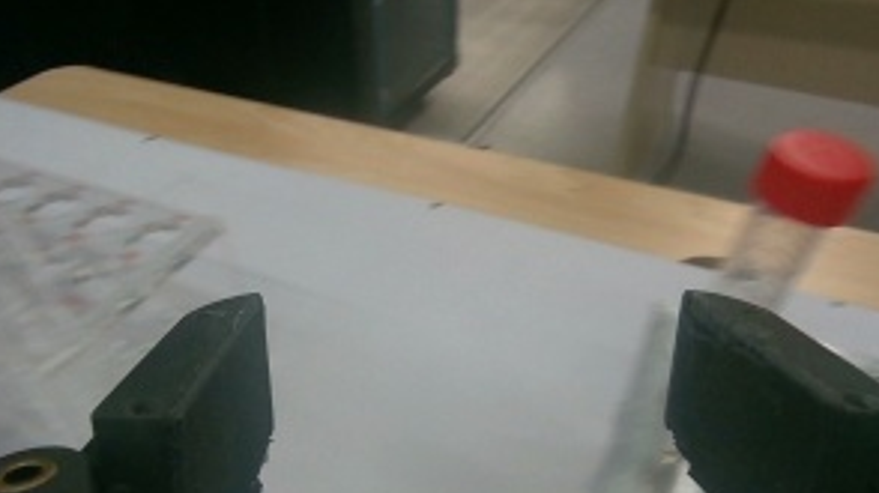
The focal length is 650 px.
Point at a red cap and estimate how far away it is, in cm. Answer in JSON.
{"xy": [817, 171], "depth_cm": 12.7}
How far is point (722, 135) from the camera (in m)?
1.855
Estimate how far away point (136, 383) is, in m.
0.075
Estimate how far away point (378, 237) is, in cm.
33.6
